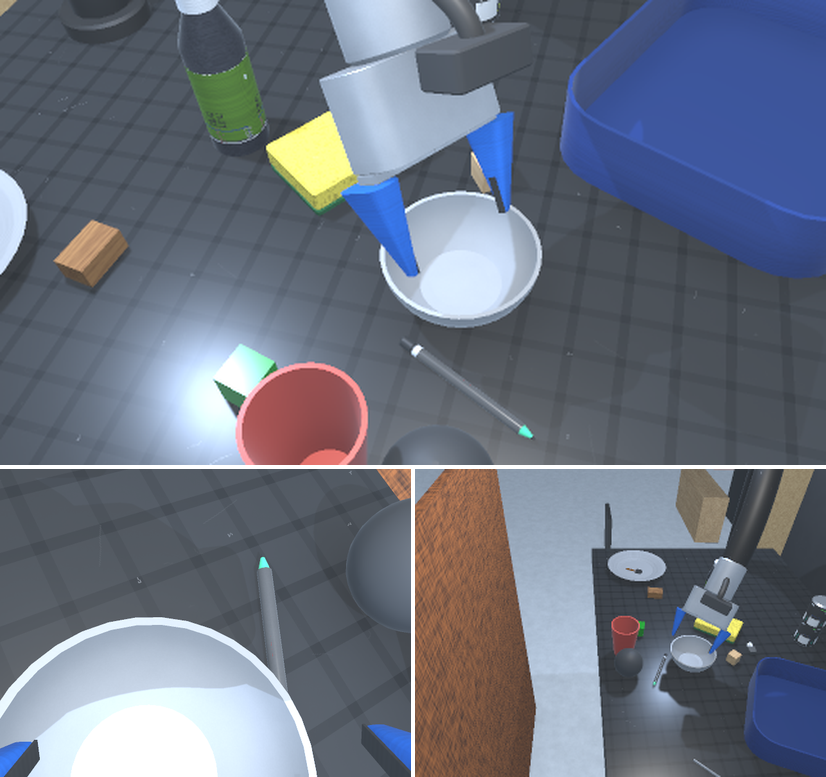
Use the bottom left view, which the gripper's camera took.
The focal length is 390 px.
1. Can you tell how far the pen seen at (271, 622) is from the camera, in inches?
7.6 in
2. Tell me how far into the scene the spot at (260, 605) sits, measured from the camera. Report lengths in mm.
203 mm
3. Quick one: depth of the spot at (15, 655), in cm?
16.5 cm
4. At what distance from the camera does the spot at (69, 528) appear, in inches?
7.6 in
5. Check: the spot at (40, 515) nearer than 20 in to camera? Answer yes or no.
yes
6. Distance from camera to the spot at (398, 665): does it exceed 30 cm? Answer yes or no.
no
